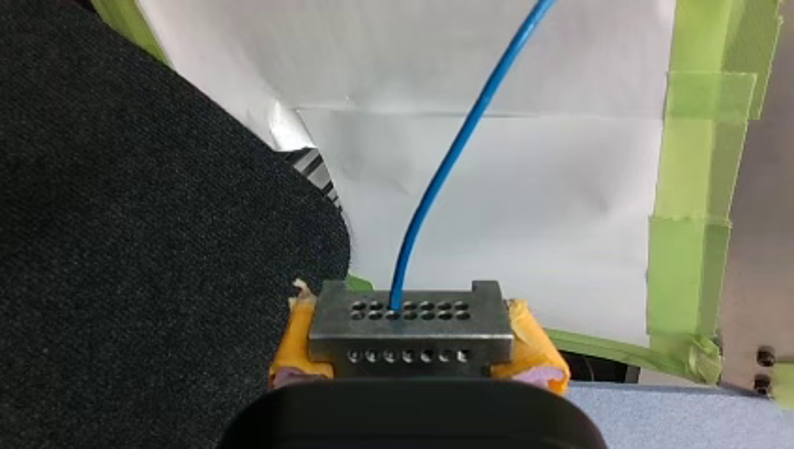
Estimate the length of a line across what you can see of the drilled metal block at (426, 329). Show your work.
Physical size ~ 4.1 cm
Edges: (311, 329), (510, 329)
Apparent size = 510 - 311 = 199 px
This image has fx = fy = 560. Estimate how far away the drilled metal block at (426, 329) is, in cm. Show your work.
Distance from the camera = focal length * physical size / apparent size = 560 * 4.1 / 199 = 11.5 cm
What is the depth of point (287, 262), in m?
0.450
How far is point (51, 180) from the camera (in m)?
0.380
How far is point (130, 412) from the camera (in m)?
0.351
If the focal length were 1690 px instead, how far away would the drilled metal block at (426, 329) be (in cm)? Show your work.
Distance from the camera = focal length * physical size / apparent size = 1690 * 4.1 / 199 = 34.8 cm
